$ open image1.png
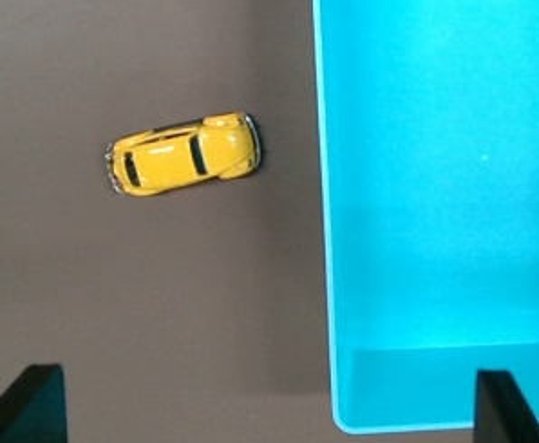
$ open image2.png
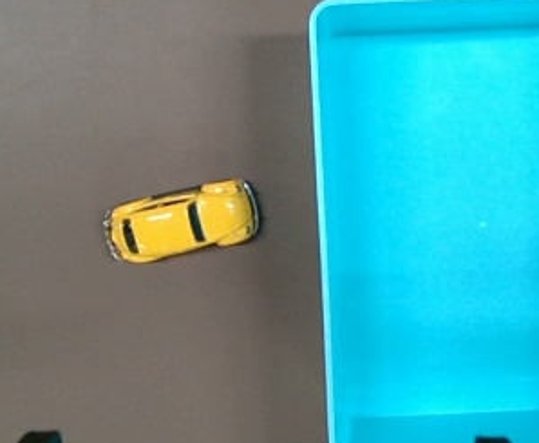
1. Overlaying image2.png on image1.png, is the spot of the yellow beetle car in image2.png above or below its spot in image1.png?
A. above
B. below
B.
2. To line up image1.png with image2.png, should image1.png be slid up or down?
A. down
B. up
A.
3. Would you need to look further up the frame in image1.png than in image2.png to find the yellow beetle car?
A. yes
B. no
A.
